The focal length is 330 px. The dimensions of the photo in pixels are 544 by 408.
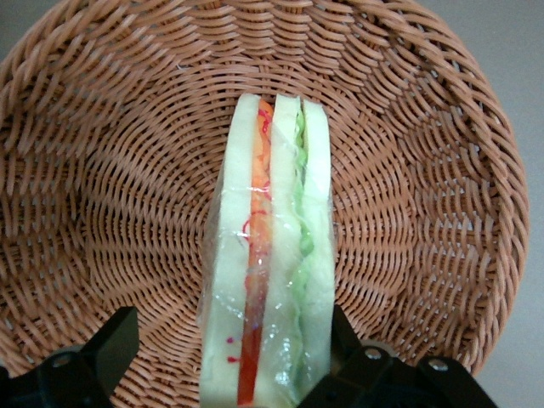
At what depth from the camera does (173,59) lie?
185mm

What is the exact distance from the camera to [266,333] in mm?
123

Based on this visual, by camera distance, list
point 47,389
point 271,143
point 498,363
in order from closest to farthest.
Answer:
point 47,389
point 271,143
point 498,363

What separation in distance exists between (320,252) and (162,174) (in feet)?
0.394

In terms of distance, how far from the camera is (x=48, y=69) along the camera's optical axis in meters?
0.155

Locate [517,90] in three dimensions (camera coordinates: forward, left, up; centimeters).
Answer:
(21.2, -15.7, 7.6)

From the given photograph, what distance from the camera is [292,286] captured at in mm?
127

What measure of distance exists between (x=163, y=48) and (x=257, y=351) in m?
0.158

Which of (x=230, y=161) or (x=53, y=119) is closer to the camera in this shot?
(x=230, y=161)

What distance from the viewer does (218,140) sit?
7.89 inches

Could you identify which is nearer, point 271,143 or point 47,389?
point 47,389

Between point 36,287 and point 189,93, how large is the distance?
146mm

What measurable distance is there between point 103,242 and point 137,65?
11.2 cm

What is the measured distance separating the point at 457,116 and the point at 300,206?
9.4cm

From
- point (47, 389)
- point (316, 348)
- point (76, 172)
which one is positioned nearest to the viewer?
point (47, 389)

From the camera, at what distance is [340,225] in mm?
209

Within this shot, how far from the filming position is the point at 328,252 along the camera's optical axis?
0.134 meters

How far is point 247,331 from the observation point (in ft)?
0.403

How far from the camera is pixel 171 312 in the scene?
0.223 metres

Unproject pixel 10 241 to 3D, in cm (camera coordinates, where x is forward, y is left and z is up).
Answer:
(18.1, 14.6, -1.8)

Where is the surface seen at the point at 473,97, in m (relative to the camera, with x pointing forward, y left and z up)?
(0.155, -0.094, 0.053)

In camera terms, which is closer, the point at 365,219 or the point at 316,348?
the point at 316,348
